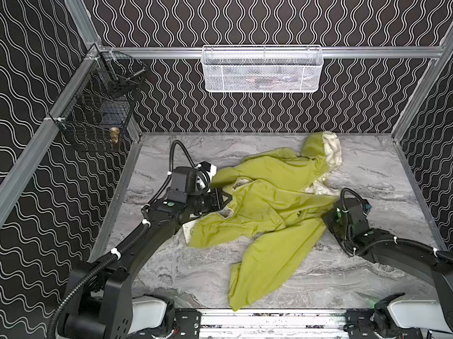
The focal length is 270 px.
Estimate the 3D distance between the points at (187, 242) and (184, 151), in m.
0.332
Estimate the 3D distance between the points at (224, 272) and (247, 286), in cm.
10.8
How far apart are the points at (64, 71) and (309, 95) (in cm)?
84.3
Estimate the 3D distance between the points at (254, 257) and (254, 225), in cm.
12.3
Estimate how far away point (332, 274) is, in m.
0.851
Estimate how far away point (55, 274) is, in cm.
76.1
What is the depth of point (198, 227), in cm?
91.8
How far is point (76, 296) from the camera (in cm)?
40.1
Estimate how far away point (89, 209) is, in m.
0.921
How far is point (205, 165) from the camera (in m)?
0.791
